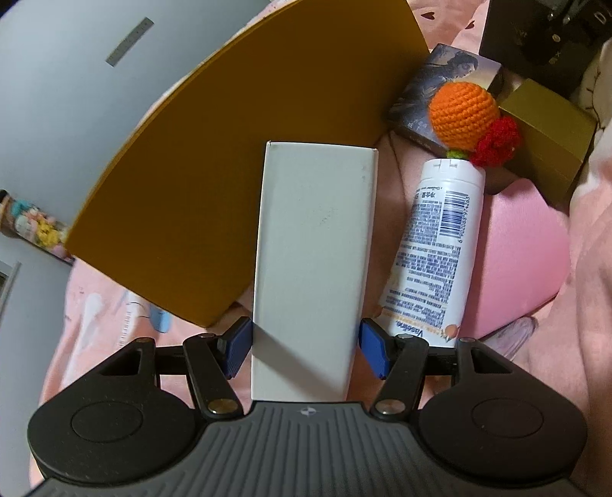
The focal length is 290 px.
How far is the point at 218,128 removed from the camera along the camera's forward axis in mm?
153

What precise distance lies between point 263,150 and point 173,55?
7.045 ft

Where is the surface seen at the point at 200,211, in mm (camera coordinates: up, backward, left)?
(28, -171, 68)

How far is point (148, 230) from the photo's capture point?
6.19 inches

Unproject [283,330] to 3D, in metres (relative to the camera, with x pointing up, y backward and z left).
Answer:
(-0.036, -0.138, 0.012)

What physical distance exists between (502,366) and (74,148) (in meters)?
2.370

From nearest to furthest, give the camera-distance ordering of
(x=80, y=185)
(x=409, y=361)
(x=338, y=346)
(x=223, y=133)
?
(x=409, y=361) → (x=338, y=346) → (x=223, y=133) → (x=80, y=185)

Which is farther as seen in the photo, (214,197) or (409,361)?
(214,197)

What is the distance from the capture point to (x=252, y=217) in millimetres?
192

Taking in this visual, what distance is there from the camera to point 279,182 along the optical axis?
5.33 inches

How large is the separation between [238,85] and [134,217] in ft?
0.329

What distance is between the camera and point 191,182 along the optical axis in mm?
159

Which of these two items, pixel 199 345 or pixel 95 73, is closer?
pixel 199 345

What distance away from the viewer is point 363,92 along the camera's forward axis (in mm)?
190

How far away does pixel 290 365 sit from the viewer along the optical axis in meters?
0.138

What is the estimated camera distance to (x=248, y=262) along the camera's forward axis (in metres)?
0.204

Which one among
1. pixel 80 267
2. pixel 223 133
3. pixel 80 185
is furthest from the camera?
pixel 80 185

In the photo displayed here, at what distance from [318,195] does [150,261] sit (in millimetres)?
116

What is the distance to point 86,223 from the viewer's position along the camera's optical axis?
5.19 inches

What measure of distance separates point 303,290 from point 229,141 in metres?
0.101

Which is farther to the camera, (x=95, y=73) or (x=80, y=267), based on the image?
(x=95, y=73)

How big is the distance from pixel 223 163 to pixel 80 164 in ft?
7.240

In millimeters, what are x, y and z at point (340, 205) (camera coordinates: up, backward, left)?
(24, -133, -15)
